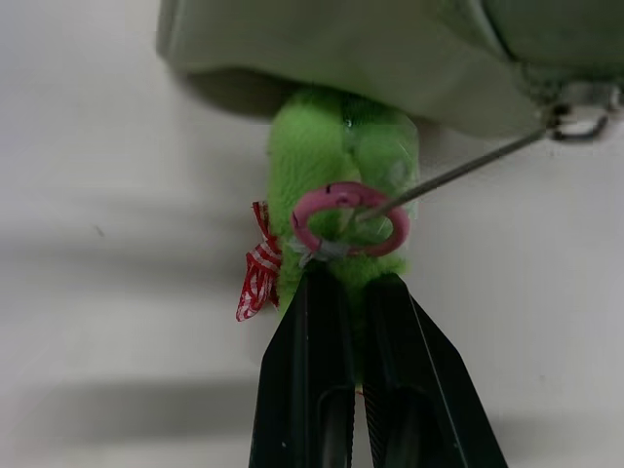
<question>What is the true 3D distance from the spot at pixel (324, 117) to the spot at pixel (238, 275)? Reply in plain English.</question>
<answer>The vector from the spot at pixel (324, 117) to the spot at pixel (238, 275) has a length of 4.6 centimeters.</answer>
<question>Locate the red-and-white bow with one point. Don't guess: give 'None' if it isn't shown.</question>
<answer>(259, 274)</answer>
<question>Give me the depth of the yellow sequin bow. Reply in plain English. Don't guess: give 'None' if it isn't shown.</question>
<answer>None</answer>
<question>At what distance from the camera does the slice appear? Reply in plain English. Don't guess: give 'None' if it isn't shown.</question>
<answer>None</answer>
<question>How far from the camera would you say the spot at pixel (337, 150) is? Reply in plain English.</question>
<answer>The camera sees the spot at pixel (337, 150) at a depth of 8.5 centimeters.</answer>
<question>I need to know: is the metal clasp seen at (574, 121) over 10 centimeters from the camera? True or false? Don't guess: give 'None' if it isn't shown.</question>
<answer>false</answer>
